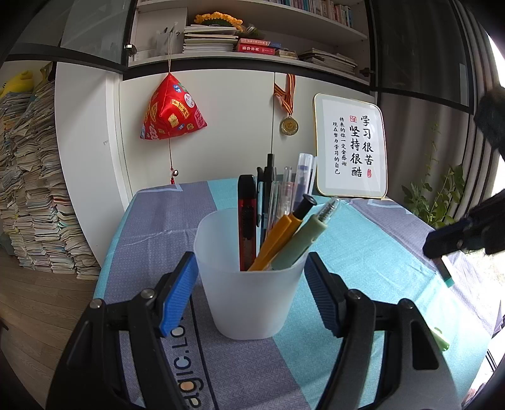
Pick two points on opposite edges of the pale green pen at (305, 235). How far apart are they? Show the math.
True size ≈ 1.1 cm
Opposite edges: (298, 229), (313, 242)
Size in pixels = √((313 − 298)² + (242 − 229)²) = 20 px
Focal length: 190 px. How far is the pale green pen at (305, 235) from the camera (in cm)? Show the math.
Depth = focal length × true size ÷ size in pixels = 190 × 1.1 ÷ 20 = 10.5 cm
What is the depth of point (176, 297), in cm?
8.2
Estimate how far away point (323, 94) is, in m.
0.376
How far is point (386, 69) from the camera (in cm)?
58.3
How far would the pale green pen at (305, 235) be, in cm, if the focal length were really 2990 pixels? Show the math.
Depth = focal length × true size ÷ size in pixels = 2990 × 1.1 ÷ 20 = 164.5 cm
